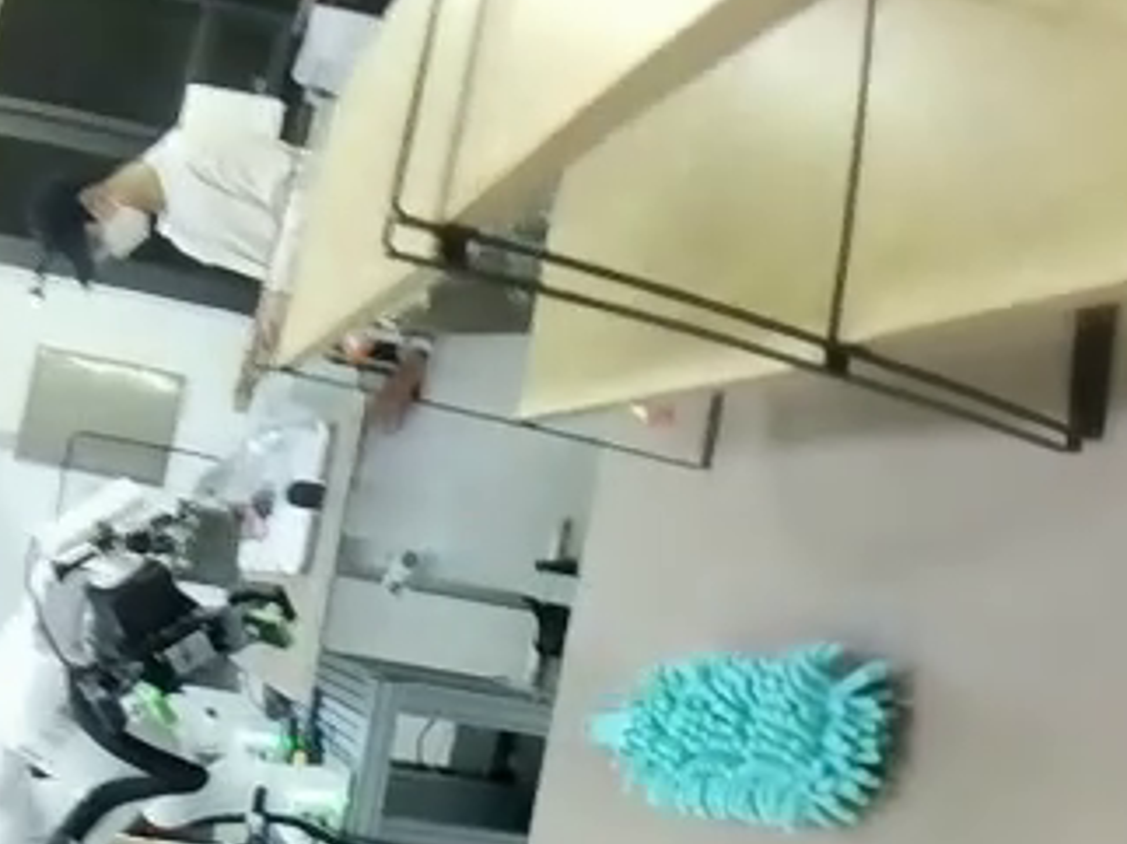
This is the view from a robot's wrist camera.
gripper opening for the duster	10.6 centimetres
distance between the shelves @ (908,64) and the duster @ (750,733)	40.2 centimetres
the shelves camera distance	48.5 centimetres
